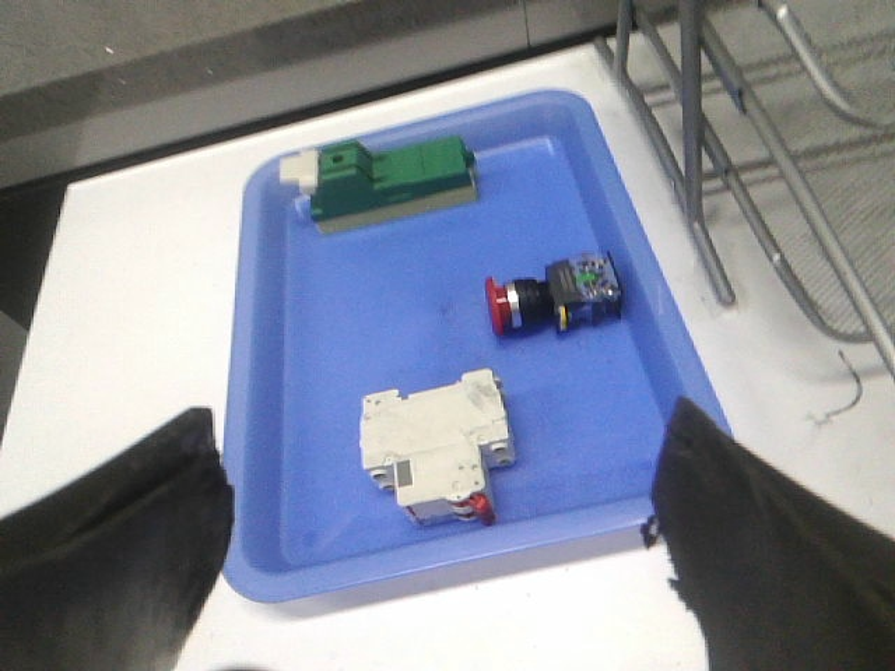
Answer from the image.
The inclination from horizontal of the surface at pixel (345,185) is 85°.
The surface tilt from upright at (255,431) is 26°.
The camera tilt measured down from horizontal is 55°.
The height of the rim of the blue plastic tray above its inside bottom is 29 millimetres.
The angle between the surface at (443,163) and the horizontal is 6°.
